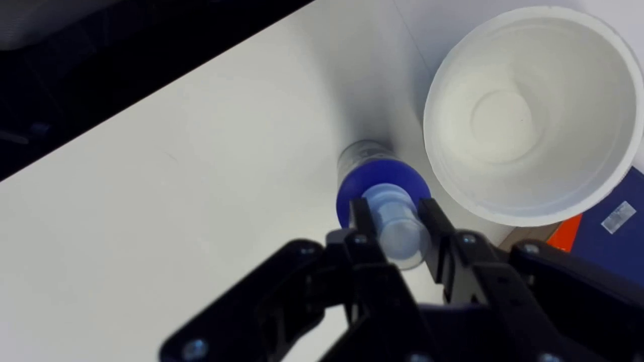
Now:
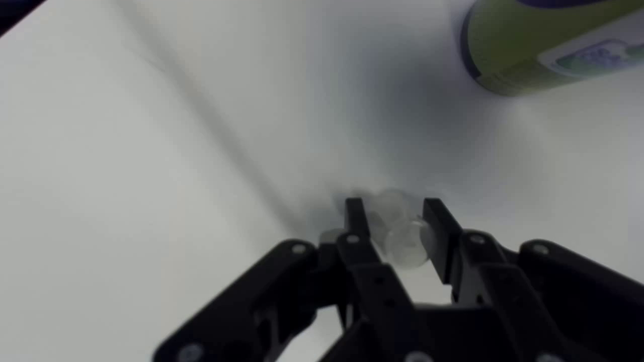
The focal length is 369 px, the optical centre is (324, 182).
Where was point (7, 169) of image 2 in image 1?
[79, 199]
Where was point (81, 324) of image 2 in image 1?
[114, 288]
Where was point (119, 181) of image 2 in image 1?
[143, 213]
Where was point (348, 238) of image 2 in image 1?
on the gripper
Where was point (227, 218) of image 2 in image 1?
[202, 240]
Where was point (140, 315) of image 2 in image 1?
[148, 287]
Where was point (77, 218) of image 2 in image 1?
[117, 230]
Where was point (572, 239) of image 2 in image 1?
hidden
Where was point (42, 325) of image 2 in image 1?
[91, 286]
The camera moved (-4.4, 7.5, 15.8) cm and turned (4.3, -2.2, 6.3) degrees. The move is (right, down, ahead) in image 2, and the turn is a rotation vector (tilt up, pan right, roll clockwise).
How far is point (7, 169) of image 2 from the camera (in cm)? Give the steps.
Match in image 1: (79, 199)
Lens distortion: small
Corrected for the turn = (79, 199) rotated by (-4.3, 2.2, -6.3) degrees = (102, 252)
Shift in x = 102 - 7 = 95 px
Pixels from centre = 102 - 324 = -222 px
Depth = (focal length × move right - pixels from centre × move ahead) / shift = (369 × (-4.4) - (-222) × 15.8) / 95 = (-1623.6 - (-3507.6)) / 95 = 1884 / 95 = 19.8 cm
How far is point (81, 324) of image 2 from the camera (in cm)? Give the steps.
Match in image 1: (114, 288)
Lens distortion: small
Corrected for the turn = (114, 288) rotated by (-4.3, 2.2, -6.3) degrees = (141, 338)
Shift in x = 141 - 81 = 60 px
Pixels from centre = 141 - 324 = -183 px
Depth = (focal length × move right - pixels from centre × move ahead) / shift = (369 × (-4.4) - (-183) × 15.8) / 60 = (-1623.6 - (-2891.4)) / 60 = 1267.8 / 60 = 21.1 cm
